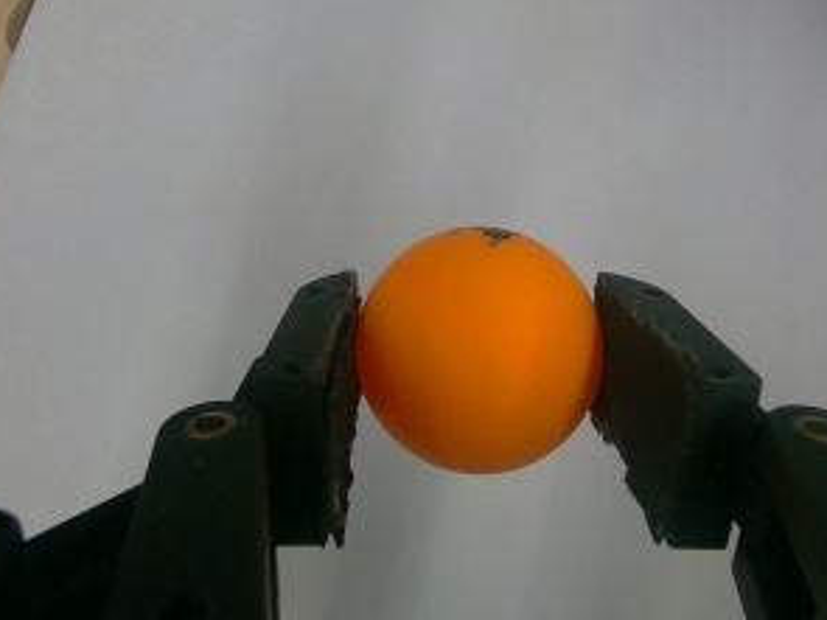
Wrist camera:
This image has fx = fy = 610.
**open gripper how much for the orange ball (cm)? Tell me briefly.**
3.4cm or so.

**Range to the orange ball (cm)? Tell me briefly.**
About 7.7cm.

